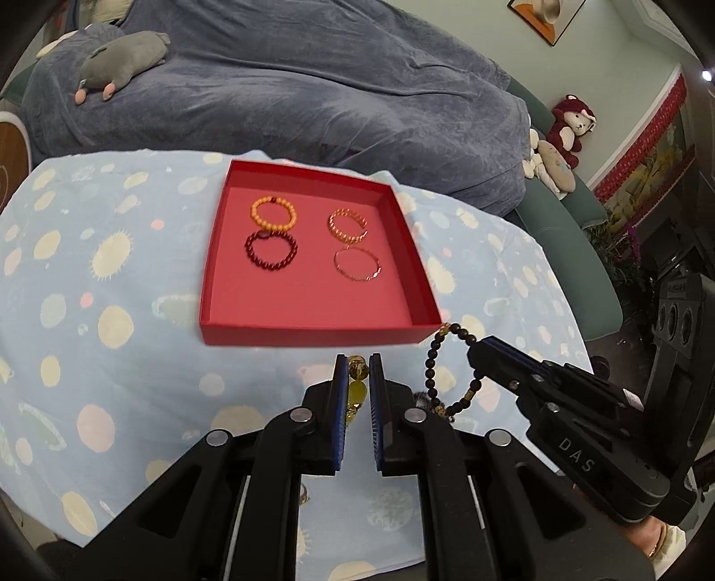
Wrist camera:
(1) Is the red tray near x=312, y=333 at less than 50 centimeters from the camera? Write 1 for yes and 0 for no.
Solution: 1
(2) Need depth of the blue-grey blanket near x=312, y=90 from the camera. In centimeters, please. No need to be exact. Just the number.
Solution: 76
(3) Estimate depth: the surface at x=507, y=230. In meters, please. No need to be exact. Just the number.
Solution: 0.61
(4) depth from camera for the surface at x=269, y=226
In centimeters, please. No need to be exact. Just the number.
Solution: 32
